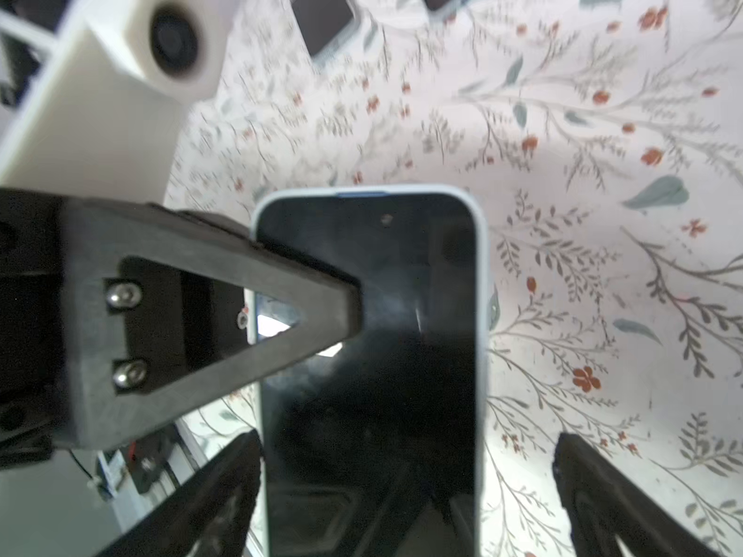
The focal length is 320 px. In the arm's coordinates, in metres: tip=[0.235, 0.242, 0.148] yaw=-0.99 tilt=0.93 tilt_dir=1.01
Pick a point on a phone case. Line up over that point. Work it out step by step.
Phone case: pixel (482, 272)
Going straight down, the gripper lands at: (410, 451)
Gap right in the picture ≈ 0.030 m
Gap up in the picture ≈ 0.045 m
Picture right, in the arm's axes = (cos(yaw), sin(yaw)) = (cos(-0.99), sin(-0.99)) = (0.549, -0.836)
Picture up, in the arm's axes = (-sin(yaw), cos(yaw)) = (0.836, 0.549)
Move = gap right × picture right + gap up × picture up = 0.030 × (0.549, -0.836) + 0.045 × (0.836, 0.549) = (0.054, 0.000) m
Target = tip + move = (0.235, 0.242) + (0.054, 0.000) = (0.289, 0.242) m
Distance to move = √(0.054² + 0.000²) = 0.054 m
Lined up before the move (within 0.02 m)? 0.054 ≥ 0.02, so no
